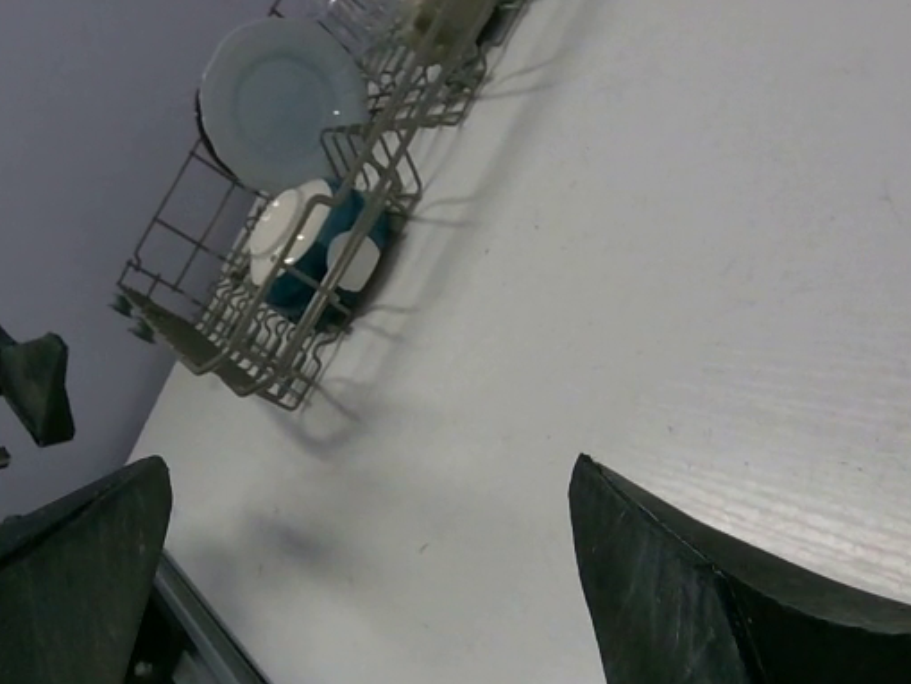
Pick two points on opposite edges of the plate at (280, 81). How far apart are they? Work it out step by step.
True span ≈ 14.7 cm
Edge pixels: (204, 128), (360, 76)
Apparent span = √((360 − 204)² + (128 − 76)²) = 164 px
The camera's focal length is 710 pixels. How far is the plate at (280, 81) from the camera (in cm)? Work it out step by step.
Depth = focal length × true span ÷ apparent span = 710 × 14.7 ÷ 164 = 63.6 cm
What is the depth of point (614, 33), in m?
0.410
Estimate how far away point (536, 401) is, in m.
0.332
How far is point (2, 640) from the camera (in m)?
0.087
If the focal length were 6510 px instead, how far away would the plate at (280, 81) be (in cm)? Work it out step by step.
Depth = focal length × true span ÷ apparent span = 6510 × 14.7 ÷ 164 = 583.5 cm
